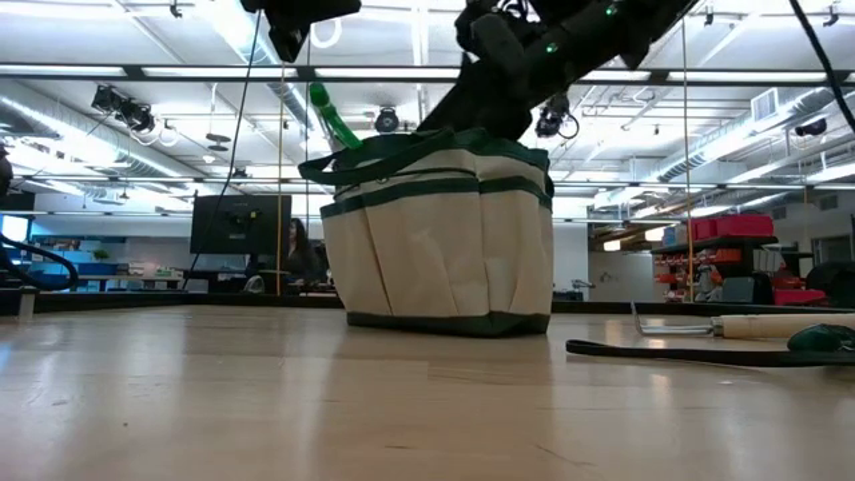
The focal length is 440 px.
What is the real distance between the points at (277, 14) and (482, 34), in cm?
21.7
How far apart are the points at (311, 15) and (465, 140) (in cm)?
18.3
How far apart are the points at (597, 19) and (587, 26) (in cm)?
1.0
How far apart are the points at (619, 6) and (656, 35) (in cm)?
6.9
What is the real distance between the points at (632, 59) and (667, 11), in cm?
4.4
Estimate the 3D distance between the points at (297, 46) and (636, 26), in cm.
33.6
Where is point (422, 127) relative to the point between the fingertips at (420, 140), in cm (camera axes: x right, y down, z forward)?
0.3, -0.5, -2.8
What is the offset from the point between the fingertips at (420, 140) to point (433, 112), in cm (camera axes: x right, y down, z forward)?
1.2, -1.7, -3.3
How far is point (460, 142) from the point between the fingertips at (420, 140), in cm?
4.4
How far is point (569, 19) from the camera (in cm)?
37.6
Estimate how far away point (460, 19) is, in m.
0.39
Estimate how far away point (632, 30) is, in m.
0.38
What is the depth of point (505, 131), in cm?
49.0
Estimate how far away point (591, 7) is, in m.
0.37
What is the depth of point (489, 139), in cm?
43.4
